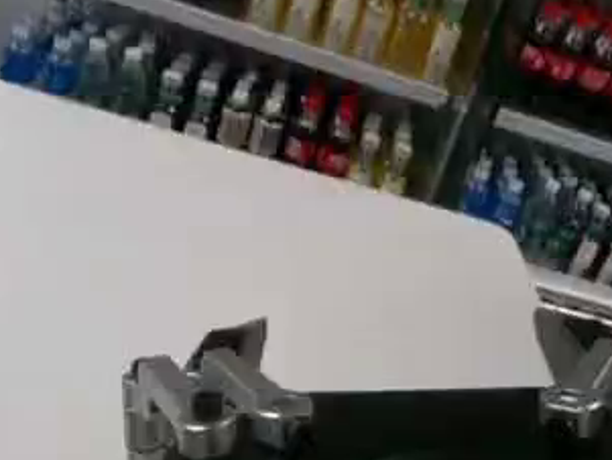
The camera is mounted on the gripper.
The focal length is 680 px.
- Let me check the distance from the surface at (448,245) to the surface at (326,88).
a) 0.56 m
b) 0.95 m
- b)
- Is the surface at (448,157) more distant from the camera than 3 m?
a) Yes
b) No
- b)
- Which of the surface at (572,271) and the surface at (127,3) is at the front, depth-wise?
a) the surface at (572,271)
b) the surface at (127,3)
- b)
